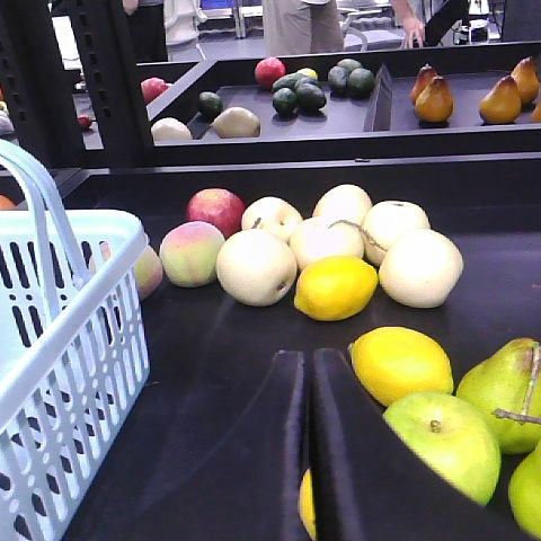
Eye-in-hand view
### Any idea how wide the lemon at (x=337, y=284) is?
3.2 in.

